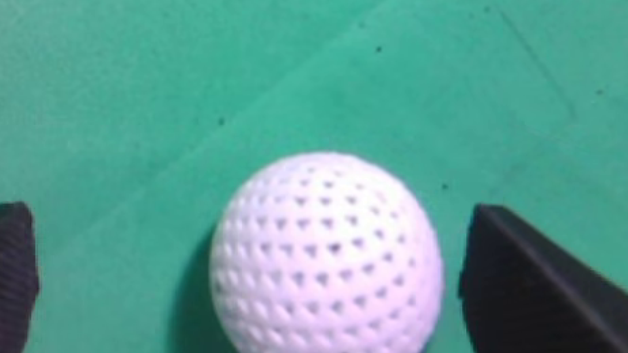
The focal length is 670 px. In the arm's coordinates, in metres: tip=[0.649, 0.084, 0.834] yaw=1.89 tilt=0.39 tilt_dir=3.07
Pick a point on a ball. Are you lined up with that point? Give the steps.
Ball: pixel (326, 274)
Spot straight below the gripper: (254, 255)
Error right in the picture ≈ 0.007 m
Error up in the picture ≈ 0.004 m
Picture right, in the arm's axes = (cos(yaw), sin(yaw)) = (cos(1.89), sin(1.89)) = (-0.314, 0.949)
Picture up, in the arm's axes = (-sin(yaw), cos(yaw)) = (-0.949, -0.314)
Move = error right · picture right + error up · picture up = 0.007 · (-0.314, 0.949) + 0.004 · (-0.949, -0.314) = (-0.006, 0.005) m
New position = tip + move = (0.649, 0.084) + (-0.006, 0.005) = (0.643, 0.089) m
Distance to move = √((-0.006)² + 0.005²) = 0.008 m
Lined up (within 0.02 m)? 0.008 < 0.02, so yes
